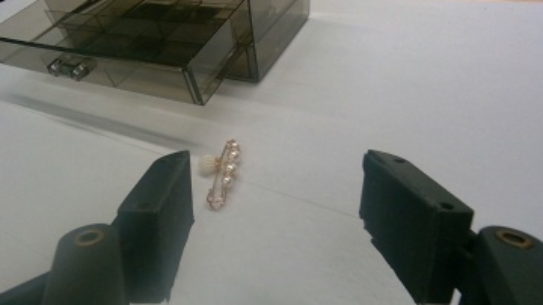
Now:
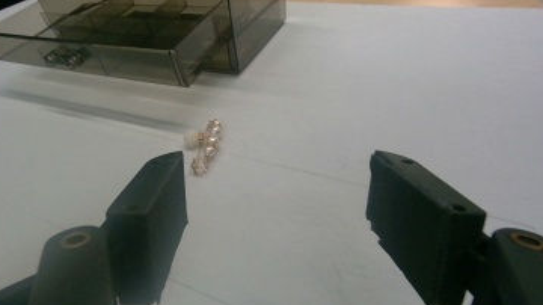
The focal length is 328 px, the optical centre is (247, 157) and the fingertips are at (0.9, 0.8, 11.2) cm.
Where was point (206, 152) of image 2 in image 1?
[223, 182]
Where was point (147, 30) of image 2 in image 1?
[158, 33]
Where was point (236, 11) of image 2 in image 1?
[256, 13]
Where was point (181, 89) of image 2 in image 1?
[196, 106]
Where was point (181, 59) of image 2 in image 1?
[195, 75]
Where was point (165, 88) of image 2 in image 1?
[178, 103]
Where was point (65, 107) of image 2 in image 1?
[72, 118]
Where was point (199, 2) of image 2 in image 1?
[217, 0]
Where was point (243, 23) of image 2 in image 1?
[264, 25]
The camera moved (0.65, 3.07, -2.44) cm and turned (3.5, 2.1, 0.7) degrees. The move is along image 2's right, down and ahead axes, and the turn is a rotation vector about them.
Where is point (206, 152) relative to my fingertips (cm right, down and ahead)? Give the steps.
Same point in image 1: (223, 182)
Lens distortion: small
With the camera's turn undone = (223, 182) rotated by (-3.5, -2.1, -0.7) degrees = (211, 203)
Shift in y = 203 - 152 = 51 px
Pixels from centre = 203 - 157 = 46 px
Depth = (focal length × move down - pixels from centre × move ahead) / shift = (328 × 3.07 - 46 × (-2.44)) / 51 = (1006.96 - (-112.24)) / 51 = 1119.2 / 51 = 21.9 cm
Right of the camera = (x - centre x) × depth / focal length = (206 - 247) × 21.9 / 328 = -2.7 cm
Down from the camera = (y - centre y) × depth / focal length = (152 - 157) × 21.9 / 328 = -0.3 cm
From the fingertips = (right, down, depth) - fingertips = (-2.7, -0.3, 21.9) - (0.9, 0.8, 11.2) = (-3.6, -1.1, 10.7) cm
Between the fingers? no
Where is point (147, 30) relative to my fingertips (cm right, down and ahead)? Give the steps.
Same point in image 1: (158, 33)
Lens distortion: small
With the camera's turn undone = (158, 33) rotated by (-3.5, -2.1, -0.7) degrees = (146, 55)
Shift in y = 55 - 30 = 25 px
Pixels from centre = 55 - 157 = -102 px
Depth = (focal length × move down - pixels from centre × move ahead) / shift = (328 × 3.07 - (-102) × (-2.44)) / 25 = (1006.96 - 248.88) / 25 = 758.08 / 25 = 30.3 cm
Right of the camera = (x - centre x) × depth / focal length = (147 - 247) × 30.3 / 328 = -9.2 cm
Down from the camera = (y - centre y) × depth / focal length = (30 - 157) × 30.3 / 328 = -11.7 cm
From the fingertips = (right, down, depth) - fingertips = (-9.2, -11.7, 30.3) - (0.9, 0.8, 11.2) = (-10.1, -12.5, 19.1) cm
Between the fingers? no
